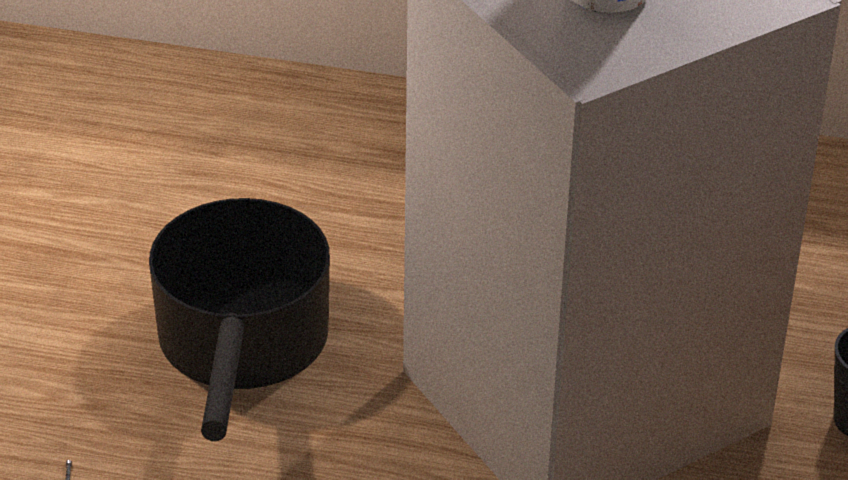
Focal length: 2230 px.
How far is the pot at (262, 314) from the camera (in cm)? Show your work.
True span ≈ 16.2 cm
Endpoints: (157, 327), (328, 306)
Span in the image = √((328 - 157)² + (327 - 306)²) = 172 px
Distance = focal length × true span / span in the image = 2230 × 16.2 / 172 = 210.0 cm
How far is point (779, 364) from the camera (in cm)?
202.1
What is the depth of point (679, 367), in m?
1.935
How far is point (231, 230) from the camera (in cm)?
218.4
